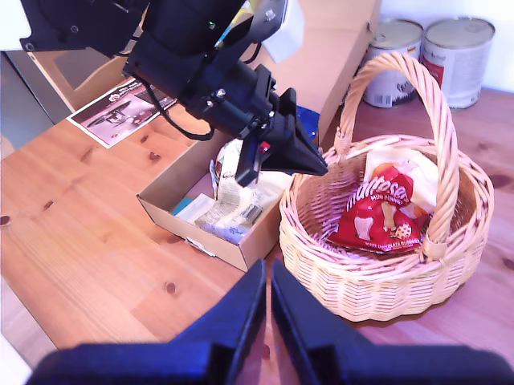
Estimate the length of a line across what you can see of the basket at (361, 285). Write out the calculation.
Actual size ≈ 19.1 cm
Opposite edges: (323, 155), (482, 251)
Size in pixels = √((482 − 323)² + (251 − 155)²) = 186 px
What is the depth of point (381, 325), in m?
0.406
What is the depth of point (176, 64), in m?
0.273
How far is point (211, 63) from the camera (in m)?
0.280
